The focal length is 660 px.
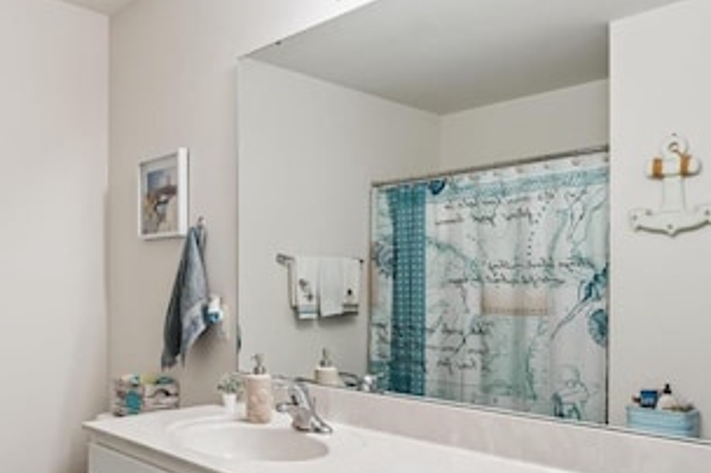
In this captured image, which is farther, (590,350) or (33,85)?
(33,85)

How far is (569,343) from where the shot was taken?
1460 millimetres

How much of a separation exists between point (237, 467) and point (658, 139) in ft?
3.50

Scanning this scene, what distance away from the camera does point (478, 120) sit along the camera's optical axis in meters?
1.67

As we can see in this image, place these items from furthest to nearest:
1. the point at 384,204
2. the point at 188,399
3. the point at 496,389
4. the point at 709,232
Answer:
the point at 188,399, the point at 384,204, the point at 496,389, the point at 709,232

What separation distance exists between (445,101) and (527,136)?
25 centimetres

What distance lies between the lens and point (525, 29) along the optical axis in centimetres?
160

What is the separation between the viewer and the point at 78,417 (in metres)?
2.71

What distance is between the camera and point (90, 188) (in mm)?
2822

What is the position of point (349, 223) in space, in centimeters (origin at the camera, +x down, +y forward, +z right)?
(-3, 194, -3)

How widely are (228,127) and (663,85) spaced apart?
1.41m

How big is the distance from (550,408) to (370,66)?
40.8 inches

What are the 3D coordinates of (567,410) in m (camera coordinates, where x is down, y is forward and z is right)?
(0.38, 1.44, 0.44)

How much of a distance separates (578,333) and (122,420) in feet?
4.05

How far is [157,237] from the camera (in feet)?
8.39

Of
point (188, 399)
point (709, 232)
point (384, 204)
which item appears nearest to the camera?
point (709, 232)

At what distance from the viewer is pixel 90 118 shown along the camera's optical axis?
2848 millimetres

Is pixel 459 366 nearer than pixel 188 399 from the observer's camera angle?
Yes

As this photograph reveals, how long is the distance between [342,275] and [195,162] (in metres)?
0.83

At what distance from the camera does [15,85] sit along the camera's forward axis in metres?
2.62

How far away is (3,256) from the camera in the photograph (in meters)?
2.53

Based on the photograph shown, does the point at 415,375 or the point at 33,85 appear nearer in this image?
the point at 415,375

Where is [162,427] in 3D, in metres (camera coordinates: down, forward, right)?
(0.53, 1.73, -0.53)
